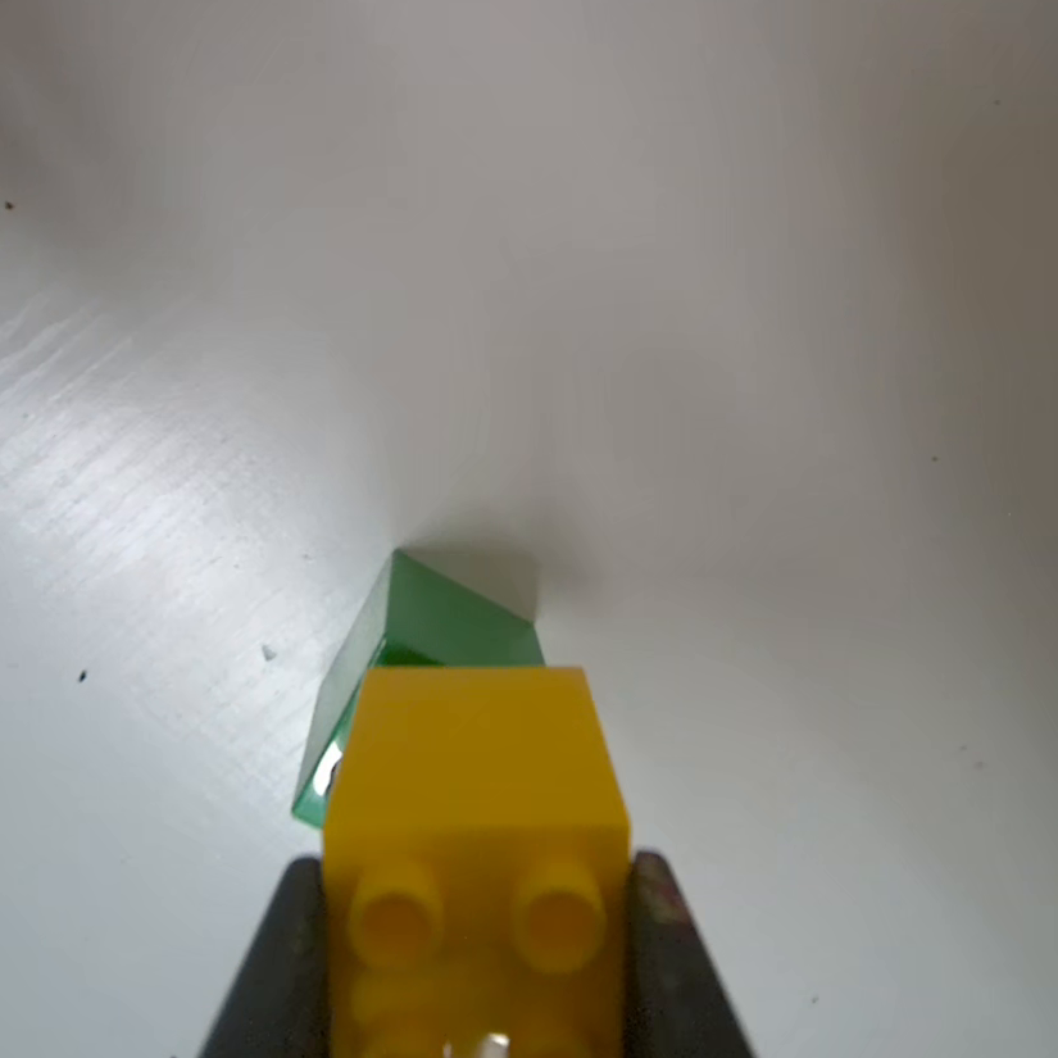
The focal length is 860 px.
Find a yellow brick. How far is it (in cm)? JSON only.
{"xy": [478, 814], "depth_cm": 8.9}
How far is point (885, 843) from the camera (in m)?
0.184
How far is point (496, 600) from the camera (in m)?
0.167
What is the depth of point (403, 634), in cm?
14.3
